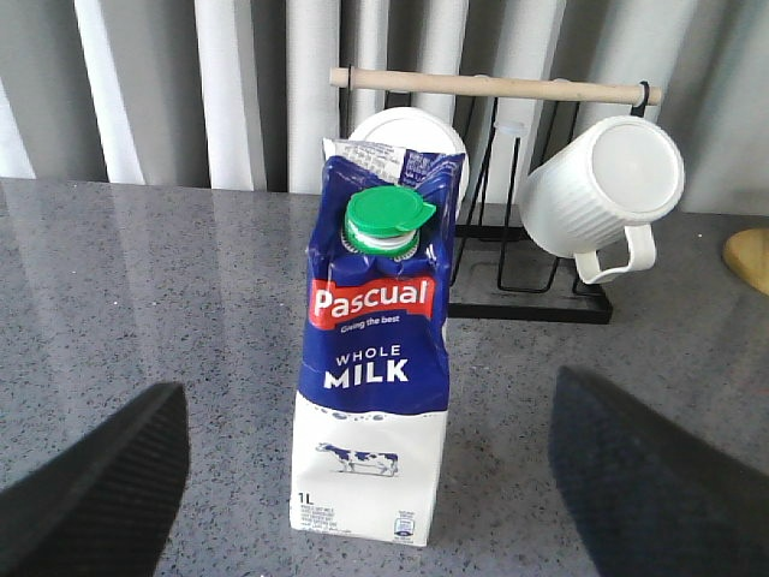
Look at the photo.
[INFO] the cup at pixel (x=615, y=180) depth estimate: 38.5 centimetres
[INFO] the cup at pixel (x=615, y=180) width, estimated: 11.3 centimetres
